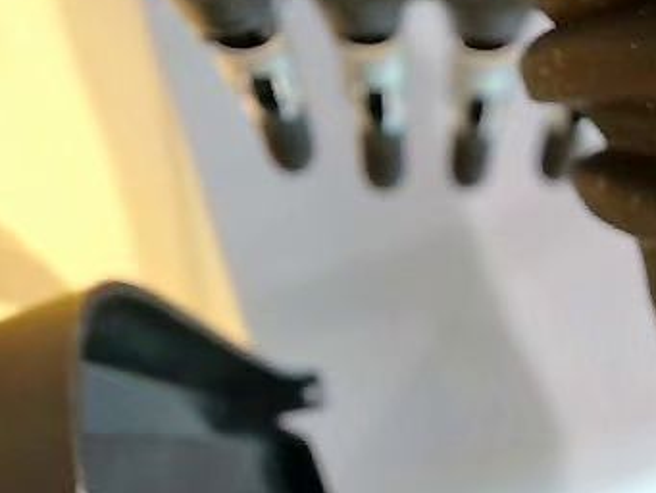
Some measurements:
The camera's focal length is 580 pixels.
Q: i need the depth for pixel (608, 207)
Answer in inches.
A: Roughly 2.5 inches.
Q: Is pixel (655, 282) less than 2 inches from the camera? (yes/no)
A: No.
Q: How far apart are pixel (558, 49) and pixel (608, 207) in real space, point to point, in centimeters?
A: ~1.8 centimeters
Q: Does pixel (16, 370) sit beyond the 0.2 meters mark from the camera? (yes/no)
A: No.
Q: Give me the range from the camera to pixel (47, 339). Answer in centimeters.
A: 9.9 centimeters from the camera.
